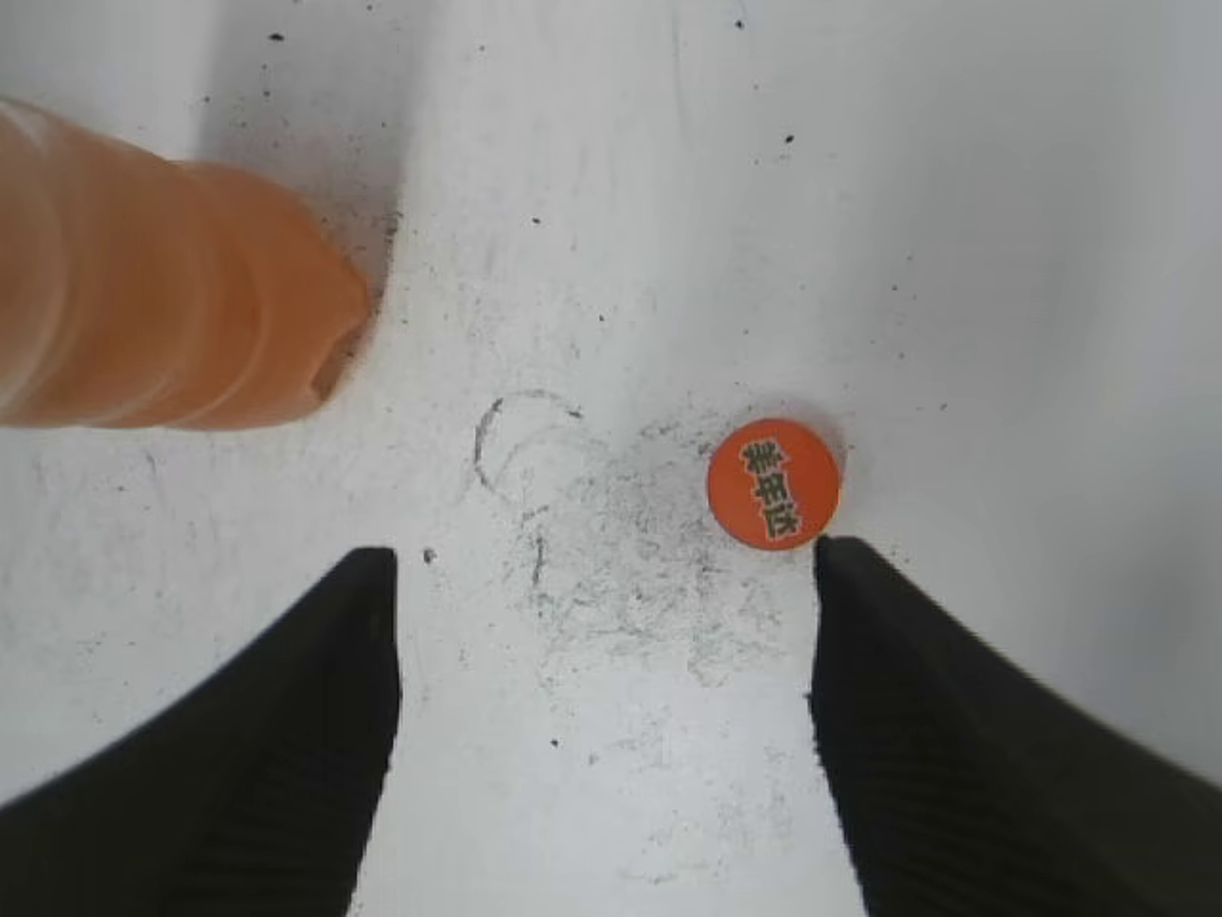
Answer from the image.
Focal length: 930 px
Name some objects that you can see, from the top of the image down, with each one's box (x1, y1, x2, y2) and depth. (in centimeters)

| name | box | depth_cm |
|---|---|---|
| orange plastic bottle | [0, 99, 369, 430] | 15.2 |
| red round bottle cap | [706, 418, 840, 550] | 20.5 |

